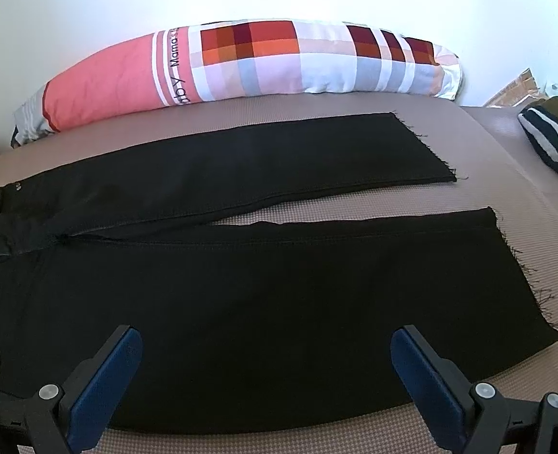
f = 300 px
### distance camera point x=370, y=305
0.237 metres

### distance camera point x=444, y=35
0.506 metres

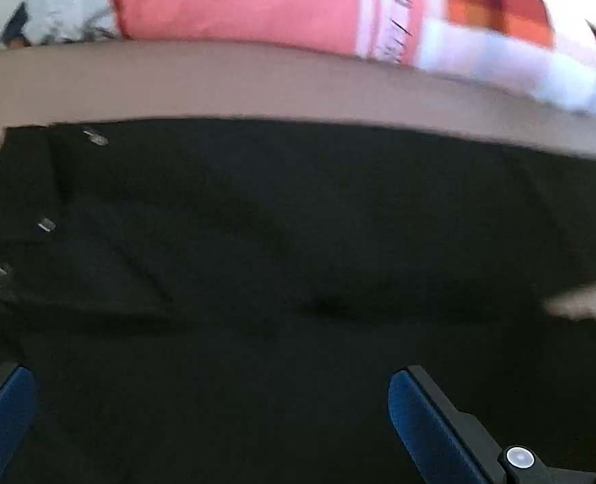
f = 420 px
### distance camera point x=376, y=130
0.392 metres

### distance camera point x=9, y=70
0.396 metres

